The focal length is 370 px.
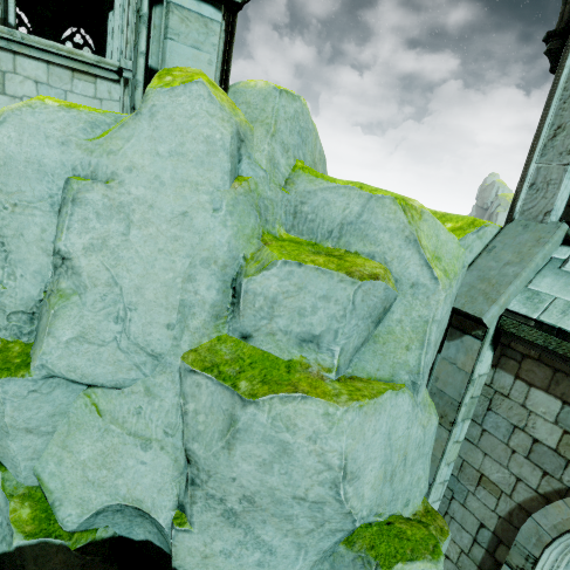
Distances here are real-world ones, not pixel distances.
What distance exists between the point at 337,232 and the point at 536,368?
327cm

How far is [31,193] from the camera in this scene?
414cm

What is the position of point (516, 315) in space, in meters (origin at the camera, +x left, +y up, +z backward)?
(-3.13, -0.42, -4.98)

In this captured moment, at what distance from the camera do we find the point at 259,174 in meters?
4.64

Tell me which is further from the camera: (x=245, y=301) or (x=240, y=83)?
(x=240, y=83)

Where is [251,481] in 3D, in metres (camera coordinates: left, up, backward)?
(0.33, -1.96, -3.67)

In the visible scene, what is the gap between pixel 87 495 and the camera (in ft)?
14.3

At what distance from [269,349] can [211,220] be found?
1.56 m

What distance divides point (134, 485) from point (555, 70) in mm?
8212

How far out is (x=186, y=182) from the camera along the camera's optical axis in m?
4.14

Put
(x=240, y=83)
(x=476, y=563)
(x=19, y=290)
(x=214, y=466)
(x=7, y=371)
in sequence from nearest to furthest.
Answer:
(x=214, y=466) < (x=7, y=371) < (x=19, y=290) < (x=240, y=83) < (x=476, y=563)

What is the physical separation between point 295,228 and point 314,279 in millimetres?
1129

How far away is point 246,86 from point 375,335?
3.57 meters

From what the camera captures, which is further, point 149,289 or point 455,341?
point 455,341

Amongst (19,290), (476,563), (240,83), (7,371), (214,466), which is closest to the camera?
(214,466)

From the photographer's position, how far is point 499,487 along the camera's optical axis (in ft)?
17.3

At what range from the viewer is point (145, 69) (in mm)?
4544

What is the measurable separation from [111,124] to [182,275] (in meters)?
1.80

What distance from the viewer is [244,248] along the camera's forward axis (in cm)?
436

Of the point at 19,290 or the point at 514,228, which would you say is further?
the point at 514,228

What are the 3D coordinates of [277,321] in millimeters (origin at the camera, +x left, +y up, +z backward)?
(72, -400, -4068)

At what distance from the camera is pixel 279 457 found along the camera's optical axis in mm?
3516

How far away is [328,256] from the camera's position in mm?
4280
